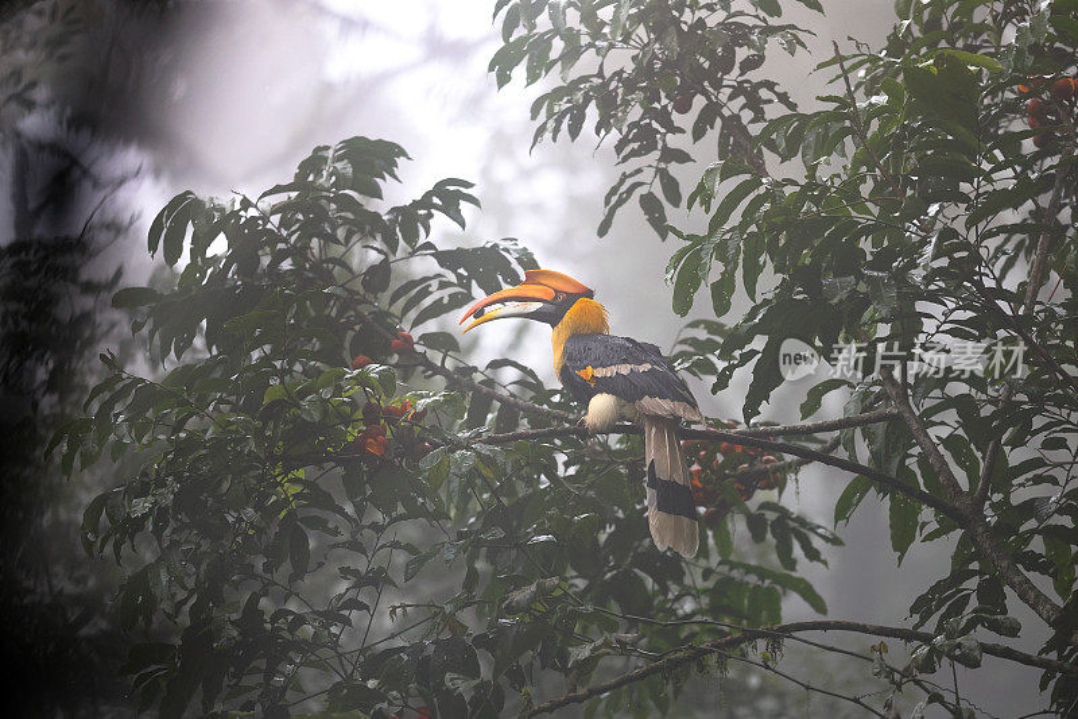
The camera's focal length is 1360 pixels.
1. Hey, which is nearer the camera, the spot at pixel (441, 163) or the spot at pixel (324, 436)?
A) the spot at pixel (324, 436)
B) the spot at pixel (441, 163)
A)
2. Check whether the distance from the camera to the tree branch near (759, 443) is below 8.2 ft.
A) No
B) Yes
A)
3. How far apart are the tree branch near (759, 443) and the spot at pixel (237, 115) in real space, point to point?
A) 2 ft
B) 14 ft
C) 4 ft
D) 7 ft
D)
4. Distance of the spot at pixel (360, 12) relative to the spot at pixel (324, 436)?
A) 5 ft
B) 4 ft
A)
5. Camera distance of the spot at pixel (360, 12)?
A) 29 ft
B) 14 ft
B)
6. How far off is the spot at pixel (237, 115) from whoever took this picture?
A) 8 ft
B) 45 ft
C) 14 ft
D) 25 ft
C)
